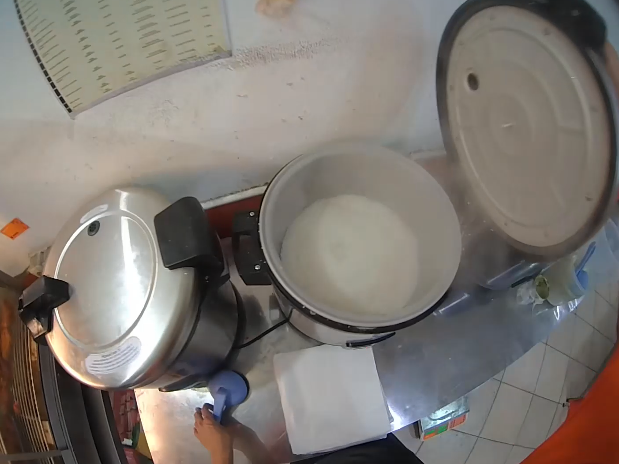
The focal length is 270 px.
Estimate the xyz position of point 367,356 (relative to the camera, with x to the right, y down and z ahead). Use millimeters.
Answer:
(146, 311, 619)

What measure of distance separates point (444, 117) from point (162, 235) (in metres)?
0.537

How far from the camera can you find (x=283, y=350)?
2.084ft

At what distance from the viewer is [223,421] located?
50.4 cm

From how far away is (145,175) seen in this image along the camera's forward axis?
488 millimetres

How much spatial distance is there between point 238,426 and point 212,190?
0.578 meters

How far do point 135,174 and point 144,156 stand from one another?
5.6cm

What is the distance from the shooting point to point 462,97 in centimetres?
36.7

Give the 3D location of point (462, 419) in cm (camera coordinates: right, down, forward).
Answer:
(86.4, 104.3, 106.9)

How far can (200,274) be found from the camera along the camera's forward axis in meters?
0.385

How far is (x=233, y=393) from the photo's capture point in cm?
54.0

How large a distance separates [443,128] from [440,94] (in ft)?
0.227

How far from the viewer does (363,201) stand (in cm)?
63.9

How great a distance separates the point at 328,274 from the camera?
54.1cm

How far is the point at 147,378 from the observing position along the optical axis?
31.4 cm

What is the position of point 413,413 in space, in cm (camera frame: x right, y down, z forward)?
(27.2, 46.5, 54.8)
